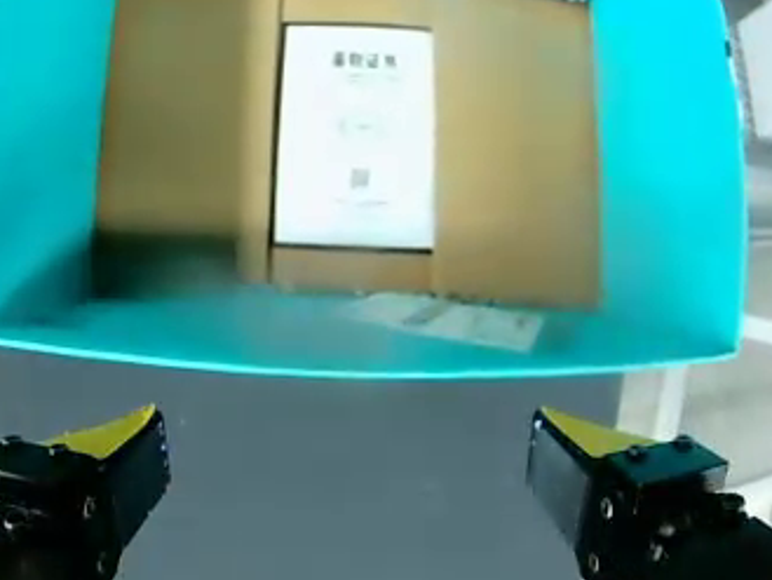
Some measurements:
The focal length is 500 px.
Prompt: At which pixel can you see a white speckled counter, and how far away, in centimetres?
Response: I'd need a view that shows the white speckled counter, and this one doesn't.

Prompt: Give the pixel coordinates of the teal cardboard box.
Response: (34, 88)

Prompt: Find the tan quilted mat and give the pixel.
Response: I can't find the tan quilted mat in this picture.

